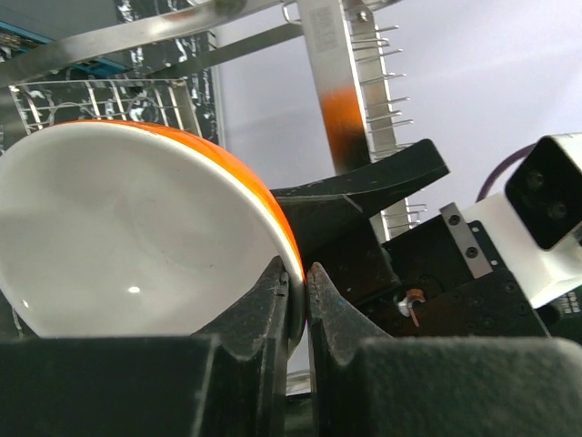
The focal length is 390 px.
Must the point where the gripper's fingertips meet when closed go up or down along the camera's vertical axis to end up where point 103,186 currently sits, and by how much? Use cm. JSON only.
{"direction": "up", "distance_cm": 3.0}

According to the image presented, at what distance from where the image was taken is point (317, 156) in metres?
0.825

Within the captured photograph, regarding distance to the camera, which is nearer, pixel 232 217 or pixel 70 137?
pixel 70 137

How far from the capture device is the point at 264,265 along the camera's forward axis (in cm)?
15.0

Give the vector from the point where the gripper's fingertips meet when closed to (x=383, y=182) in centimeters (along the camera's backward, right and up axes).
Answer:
(-5.0, 4.5, 3.7)

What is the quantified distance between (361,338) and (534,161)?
5.92 inches

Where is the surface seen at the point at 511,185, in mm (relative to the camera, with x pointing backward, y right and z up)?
(-192, 110, 17)

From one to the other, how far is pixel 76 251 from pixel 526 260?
7.75 inches

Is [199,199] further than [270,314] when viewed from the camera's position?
Yes

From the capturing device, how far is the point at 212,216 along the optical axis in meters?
0.145

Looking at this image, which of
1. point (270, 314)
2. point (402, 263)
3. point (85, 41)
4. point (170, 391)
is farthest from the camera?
point (85, 41)

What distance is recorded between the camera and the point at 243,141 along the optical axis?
2.914 ft

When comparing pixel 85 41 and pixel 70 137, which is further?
pixel 85 41

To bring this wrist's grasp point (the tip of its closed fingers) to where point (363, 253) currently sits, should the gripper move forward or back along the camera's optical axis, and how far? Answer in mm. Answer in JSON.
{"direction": "forward", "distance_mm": 66}

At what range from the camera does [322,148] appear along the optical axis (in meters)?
0.823

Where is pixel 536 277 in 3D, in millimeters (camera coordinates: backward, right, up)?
(-179, 115, -27)

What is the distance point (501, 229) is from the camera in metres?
0.194

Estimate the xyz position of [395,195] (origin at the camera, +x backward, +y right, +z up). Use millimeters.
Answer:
(-204, 55, 12)

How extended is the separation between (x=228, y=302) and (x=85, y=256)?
5.8 cm

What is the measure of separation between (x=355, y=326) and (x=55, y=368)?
6.3 centimetres

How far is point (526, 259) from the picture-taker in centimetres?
18.3

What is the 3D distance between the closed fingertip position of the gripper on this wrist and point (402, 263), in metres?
0.089

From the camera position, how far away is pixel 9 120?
1.394 ft

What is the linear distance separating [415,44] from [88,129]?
784 millimetres

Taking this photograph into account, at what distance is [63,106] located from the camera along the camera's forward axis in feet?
1.591

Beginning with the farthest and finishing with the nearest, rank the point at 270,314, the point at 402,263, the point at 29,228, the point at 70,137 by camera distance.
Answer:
1. the point at 402,263
2. the point at 29,228
3. the point at 70,137
4. the point at 270,314

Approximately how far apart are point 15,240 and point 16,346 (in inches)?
5.02
